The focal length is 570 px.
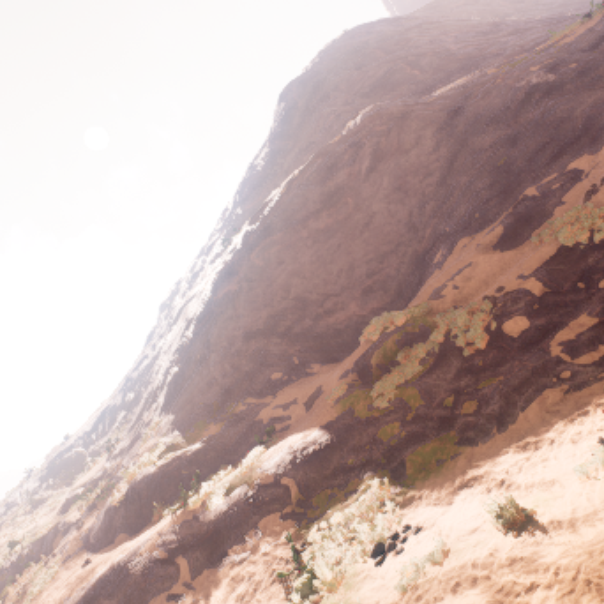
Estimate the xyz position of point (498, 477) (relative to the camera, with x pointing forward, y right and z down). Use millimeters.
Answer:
(8169, 2688, 2388)

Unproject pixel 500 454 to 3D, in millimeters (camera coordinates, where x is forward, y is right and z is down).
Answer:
(8685, 2893, 2209)

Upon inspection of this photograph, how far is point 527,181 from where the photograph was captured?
48.4 feet

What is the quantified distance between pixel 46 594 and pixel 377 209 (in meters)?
16.0

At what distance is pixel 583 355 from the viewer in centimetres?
892

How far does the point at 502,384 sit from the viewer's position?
382 inches

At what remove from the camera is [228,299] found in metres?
21.9

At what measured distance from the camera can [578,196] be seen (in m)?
12.5

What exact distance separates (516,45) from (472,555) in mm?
26730

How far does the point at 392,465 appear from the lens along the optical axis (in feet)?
33.7

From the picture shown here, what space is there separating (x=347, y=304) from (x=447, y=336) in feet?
24.9

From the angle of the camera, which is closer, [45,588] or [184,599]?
[184,599]

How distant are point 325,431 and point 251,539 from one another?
2.54 meters

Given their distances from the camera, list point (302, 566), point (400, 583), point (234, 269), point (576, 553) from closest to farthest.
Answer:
1. point (576, 553)
2. point (400, 583)
3. point (302, 566)
4. point (234, 269)

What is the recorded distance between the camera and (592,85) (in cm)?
1484

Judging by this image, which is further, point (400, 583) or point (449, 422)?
point (449, 422)

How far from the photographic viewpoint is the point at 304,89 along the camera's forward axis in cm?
3832

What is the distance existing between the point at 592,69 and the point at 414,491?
1242 cm

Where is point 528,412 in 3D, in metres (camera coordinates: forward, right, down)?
(8.93, 3.41, 1.64)

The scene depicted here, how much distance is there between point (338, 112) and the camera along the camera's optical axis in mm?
32802

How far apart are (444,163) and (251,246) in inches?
329

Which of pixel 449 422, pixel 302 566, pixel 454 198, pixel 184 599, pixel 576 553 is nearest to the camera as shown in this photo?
pixel 576 553
